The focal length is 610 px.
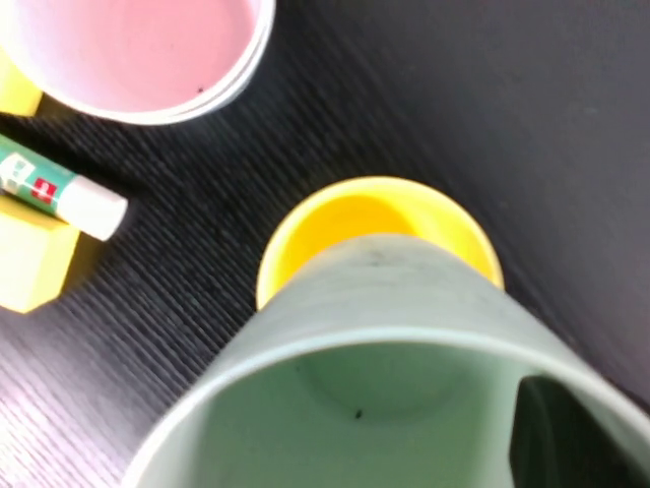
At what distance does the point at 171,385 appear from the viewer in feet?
0.991

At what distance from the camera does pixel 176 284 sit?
0.294 m

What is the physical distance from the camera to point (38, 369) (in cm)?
29.9

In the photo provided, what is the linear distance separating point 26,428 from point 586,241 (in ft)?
0.945

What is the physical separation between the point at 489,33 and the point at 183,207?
16.3cm

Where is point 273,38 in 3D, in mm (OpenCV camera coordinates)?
(-20, -97, 280)

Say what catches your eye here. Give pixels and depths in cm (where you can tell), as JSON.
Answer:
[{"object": "green cup", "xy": [387, 336]}, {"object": "yellow cup", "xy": [354, 218], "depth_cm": 26.7}]

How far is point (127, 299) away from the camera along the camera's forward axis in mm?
295

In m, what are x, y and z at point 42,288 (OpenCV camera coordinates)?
(-0.119, 0.016, 0.268)

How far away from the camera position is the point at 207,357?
300 millimetres

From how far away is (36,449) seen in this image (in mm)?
306

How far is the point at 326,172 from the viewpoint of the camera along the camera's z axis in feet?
0.950

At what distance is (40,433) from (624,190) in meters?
0.308

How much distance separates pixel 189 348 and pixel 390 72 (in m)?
0.162

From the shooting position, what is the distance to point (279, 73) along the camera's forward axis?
282 millimetres
